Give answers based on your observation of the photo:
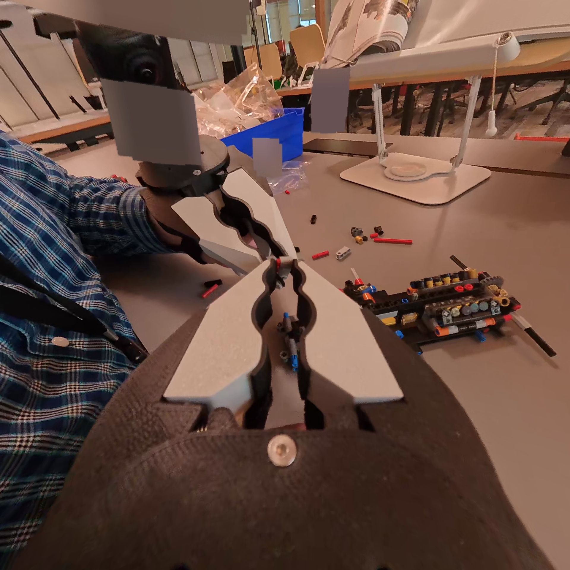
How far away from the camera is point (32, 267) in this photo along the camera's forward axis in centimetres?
18.9

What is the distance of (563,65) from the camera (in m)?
1.017

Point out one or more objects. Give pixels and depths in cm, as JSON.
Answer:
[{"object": "small grey connector", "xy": [285, 267], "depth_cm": 15.2}]

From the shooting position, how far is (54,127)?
1.336 meters

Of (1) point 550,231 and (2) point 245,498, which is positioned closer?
(2) point 245,498

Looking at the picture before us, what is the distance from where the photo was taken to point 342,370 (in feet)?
0.232

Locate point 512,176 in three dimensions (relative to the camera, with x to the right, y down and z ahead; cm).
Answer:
(37.7, -18.0, 39.6)

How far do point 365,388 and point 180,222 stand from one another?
160 millimetres

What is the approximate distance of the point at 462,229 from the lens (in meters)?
0.319

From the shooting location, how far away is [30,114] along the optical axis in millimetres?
4430

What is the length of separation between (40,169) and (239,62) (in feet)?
3.491

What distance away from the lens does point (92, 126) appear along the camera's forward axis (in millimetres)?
1455

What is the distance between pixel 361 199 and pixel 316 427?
37.1cm

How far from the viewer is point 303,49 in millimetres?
1834

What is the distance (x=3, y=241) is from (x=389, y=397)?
0.261 meters

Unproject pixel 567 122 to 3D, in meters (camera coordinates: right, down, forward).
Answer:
(2.947, -1.699, 2.495)

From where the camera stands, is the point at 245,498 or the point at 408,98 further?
the point at 408,98

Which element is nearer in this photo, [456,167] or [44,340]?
[44,340]
